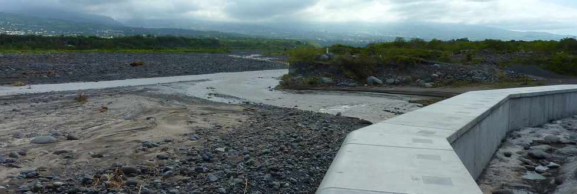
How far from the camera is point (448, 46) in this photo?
45375 mm

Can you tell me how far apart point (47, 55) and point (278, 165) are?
116ft

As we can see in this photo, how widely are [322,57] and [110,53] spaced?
30.3 metres

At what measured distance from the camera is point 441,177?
3865mm

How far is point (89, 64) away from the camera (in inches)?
1225

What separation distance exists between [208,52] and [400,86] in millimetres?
46339

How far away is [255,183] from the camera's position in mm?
6094

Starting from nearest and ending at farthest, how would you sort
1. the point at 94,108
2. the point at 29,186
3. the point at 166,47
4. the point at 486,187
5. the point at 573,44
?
the point at 29,186
the point at 486,187
the point at 94,108
the point at 573,44
the point at 166,47

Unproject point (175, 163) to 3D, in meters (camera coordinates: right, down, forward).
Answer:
(-1.74, 1.02, 6.87)

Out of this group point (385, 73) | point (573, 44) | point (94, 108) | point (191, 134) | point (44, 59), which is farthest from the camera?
point (573, 44)

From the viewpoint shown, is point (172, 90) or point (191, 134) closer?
point (191, 134)

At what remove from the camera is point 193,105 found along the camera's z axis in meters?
14.1

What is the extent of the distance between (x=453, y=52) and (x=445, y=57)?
8.47 m

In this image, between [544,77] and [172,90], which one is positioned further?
[544,77]

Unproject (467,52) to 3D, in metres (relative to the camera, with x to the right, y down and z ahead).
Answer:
(14.23, -3.52, 35.59)

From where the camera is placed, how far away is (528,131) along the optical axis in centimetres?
1128

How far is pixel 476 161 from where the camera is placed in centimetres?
707

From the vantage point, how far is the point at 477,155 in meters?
7.12

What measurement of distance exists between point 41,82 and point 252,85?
10099mm

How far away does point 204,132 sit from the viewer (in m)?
9.42

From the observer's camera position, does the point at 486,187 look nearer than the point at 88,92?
Yes

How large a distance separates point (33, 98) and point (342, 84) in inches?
552

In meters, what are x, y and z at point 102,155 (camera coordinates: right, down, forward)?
(-3.04, 0.96, 7.32)
